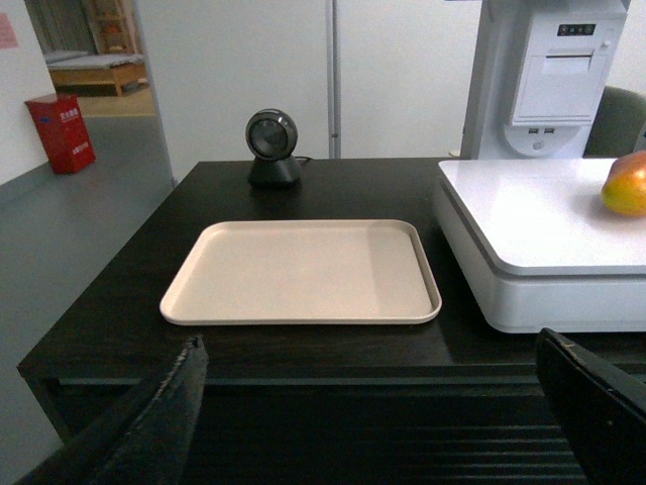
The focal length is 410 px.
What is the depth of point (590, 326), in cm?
37.4
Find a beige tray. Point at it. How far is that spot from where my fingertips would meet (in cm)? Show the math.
Where the fingertips would meet: at (369, 343), depth ≈ 10.0 cm
Beige tray: at (267, 272), depth ≈ 50.8 cm
Forward = object depth - fingertip depth = 50.8 - 10.0 = 40.8 cm
Right of the fingertips ≈ -9.1 cm
Down from the fingertips ≈ 0.4 cm
Total distance = √(forward² + right² + down²) = √(40.8² + (-9.1)² + 0.4²) = 41.8 cm
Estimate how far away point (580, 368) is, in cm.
8.2
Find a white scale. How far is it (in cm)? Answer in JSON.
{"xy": [581, 288], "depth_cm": 35.7}
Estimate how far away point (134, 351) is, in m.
0.398
